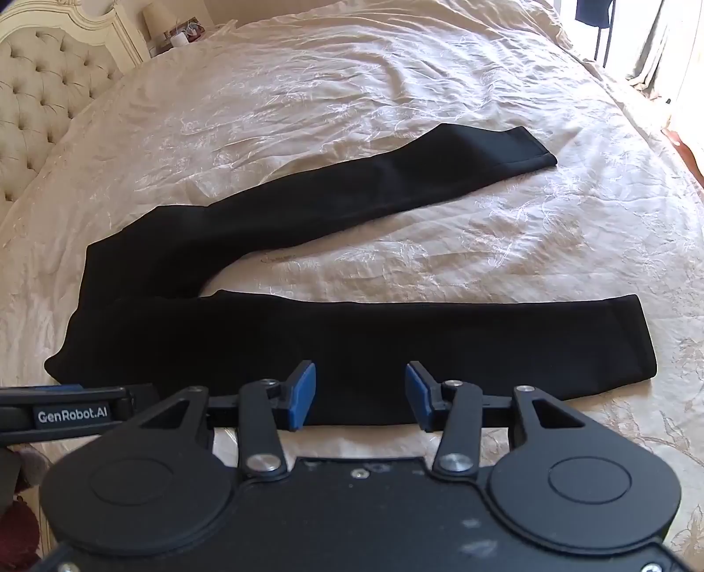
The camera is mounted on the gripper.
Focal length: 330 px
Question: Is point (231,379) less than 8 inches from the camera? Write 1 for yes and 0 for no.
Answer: 0

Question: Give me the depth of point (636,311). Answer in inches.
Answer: 9.8 inches

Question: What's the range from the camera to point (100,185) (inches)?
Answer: 24.2 inches

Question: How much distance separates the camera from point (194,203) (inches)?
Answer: 18.4 inches

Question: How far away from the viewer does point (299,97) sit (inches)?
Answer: 22.3 inches

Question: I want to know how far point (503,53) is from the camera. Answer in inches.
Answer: 22.8 inches

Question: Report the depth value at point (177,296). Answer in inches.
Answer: 15.2 inches

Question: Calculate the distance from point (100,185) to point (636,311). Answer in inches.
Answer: 41.9 inches

